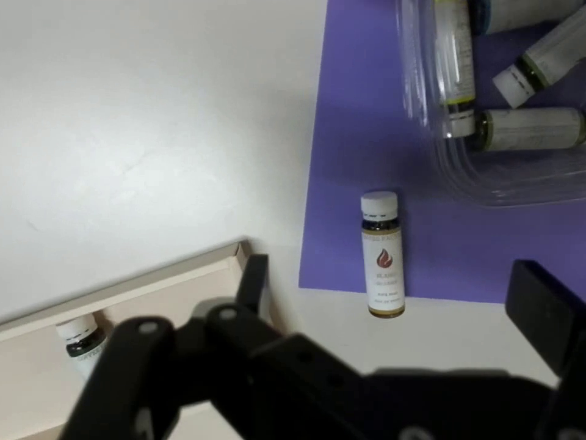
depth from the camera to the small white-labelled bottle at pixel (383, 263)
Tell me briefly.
About 270 millimetres from the camera.
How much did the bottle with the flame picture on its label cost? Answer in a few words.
Can't tell from the photo.
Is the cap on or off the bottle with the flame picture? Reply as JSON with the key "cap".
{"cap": "on"}
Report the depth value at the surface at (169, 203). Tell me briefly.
285 millimetres.
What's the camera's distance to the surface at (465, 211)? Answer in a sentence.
It's roughly 287 millimetres from the lens.
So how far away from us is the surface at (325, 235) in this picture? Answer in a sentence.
I'd estimate 291 millimetres.
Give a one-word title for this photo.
Bottles
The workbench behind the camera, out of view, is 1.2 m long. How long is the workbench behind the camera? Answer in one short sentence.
The workbench is 1.2 m long.
